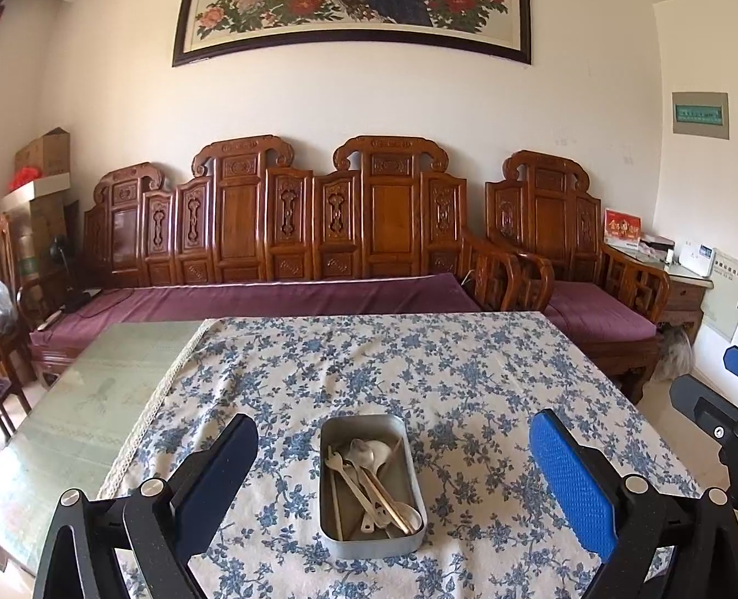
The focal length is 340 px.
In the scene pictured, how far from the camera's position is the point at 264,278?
152.3cm

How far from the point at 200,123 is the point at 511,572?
75.60 inches

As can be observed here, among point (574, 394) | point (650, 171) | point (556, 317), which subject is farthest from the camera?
point (650, 171)

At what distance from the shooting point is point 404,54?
1297 millimetres

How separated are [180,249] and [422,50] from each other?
1512 millimetres

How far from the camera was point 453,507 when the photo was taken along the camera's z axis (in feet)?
1.24

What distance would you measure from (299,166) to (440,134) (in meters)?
0.68

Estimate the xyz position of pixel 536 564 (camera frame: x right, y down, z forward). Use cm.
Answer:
(19.8, 32.2, 27.9)

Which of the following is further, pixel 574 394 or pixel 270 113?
pixel 270 113

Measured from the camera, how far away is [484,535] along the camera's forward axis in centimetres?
33.4

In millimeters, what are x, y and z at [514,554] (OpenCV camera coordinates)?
(174, 313, 300)

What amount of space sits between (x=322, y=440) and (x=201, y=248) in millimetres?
1361

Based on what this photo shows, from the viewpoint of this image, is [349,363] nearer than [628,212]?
Yes

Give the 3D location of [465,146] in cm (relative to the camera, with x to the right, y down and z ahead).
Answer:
(45.1, -74.5, 146.4)

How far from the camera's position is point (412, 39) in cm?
124.8

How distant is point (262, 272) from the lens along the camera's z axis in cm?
151.9

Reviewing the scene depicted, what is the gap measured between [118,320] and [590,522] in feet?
5.05

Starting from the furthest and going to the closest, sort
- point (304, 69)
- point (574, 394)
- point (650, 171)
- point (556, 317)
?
point (650, 171), point (304, 69), point (556, 317), point (574, 394)

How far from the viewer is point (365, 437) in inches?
19.55

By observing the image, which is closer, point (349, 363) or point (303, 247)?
point (349, 363)

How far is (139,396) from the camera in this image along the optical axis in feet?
1.88

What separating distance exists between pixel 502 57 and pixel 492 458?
5.679ft

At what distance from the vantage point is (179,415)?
539 millimetres
